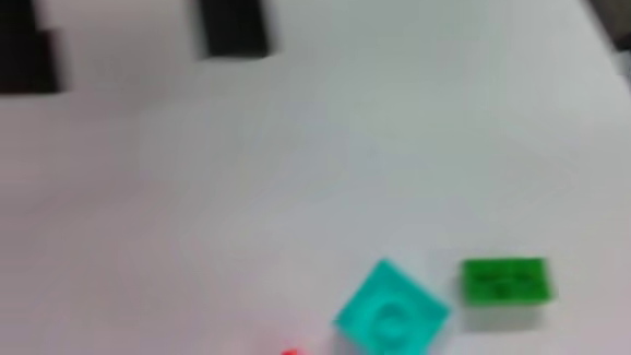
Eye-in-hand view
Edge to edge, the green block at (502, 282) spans 1.7cm.
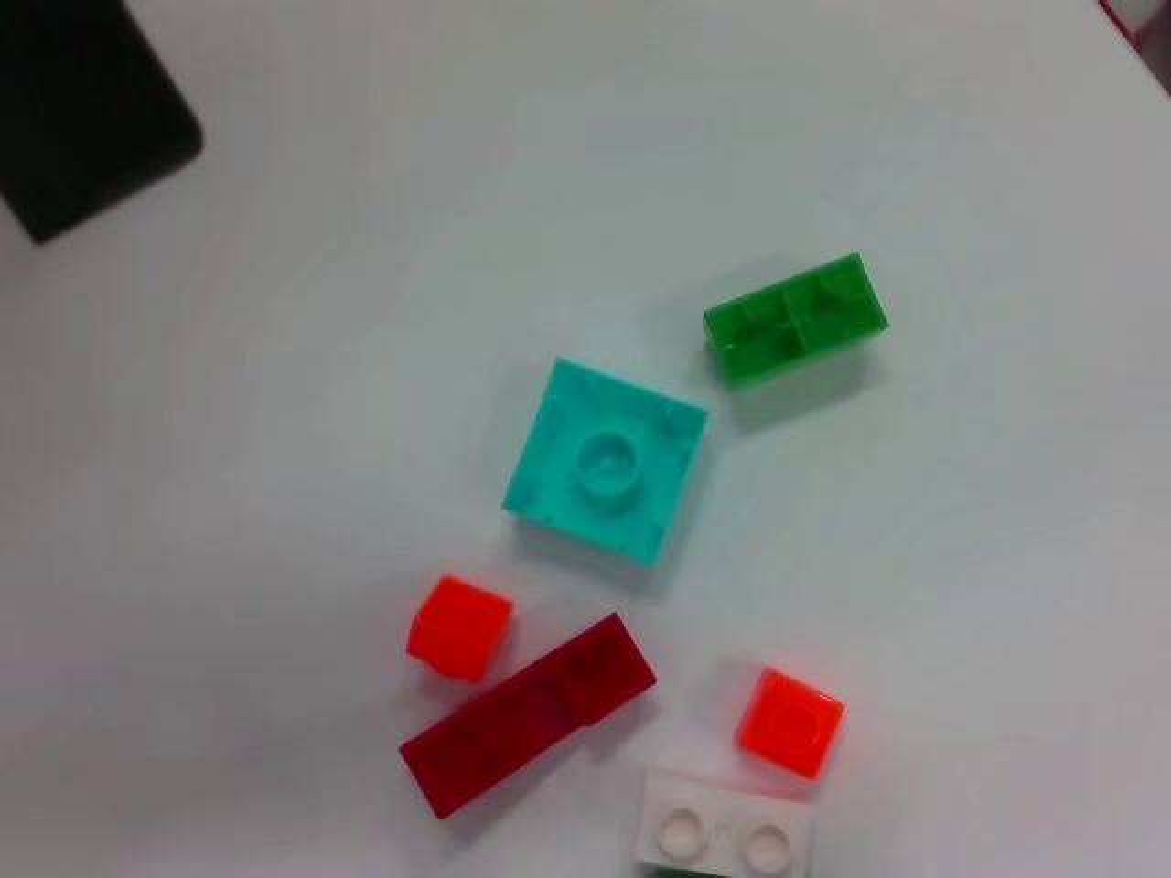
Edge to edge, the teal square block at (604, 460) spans 3.2cm.
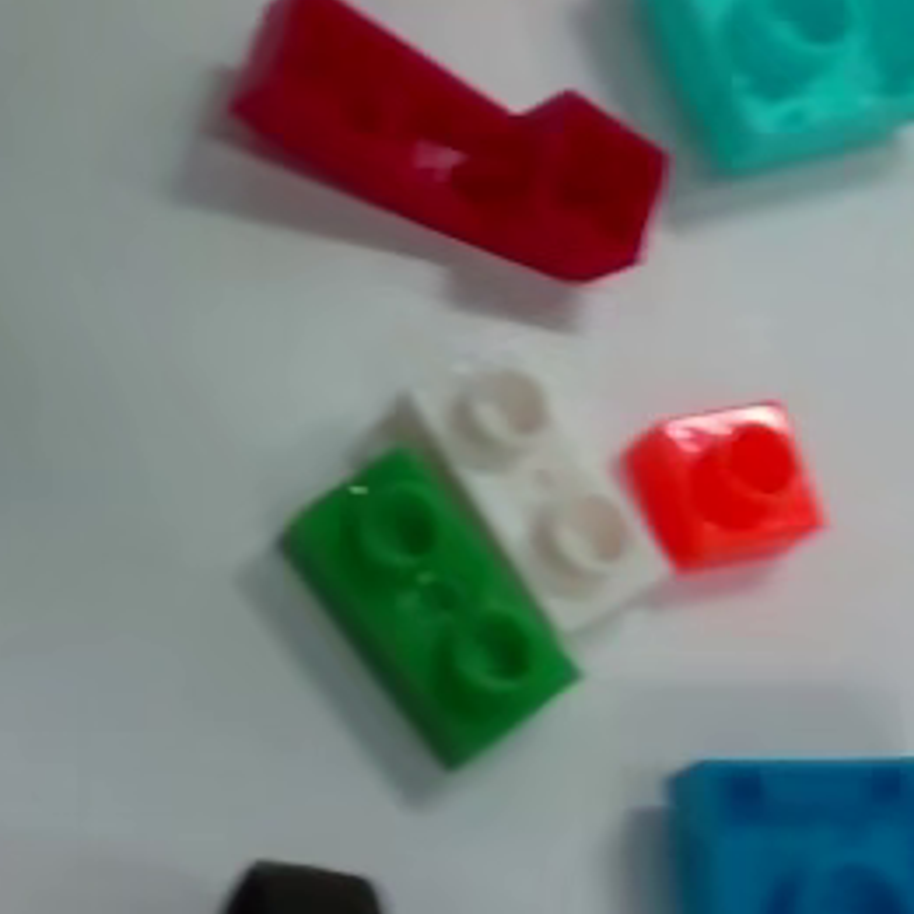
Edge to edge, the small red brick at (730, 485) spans 1.8cm.
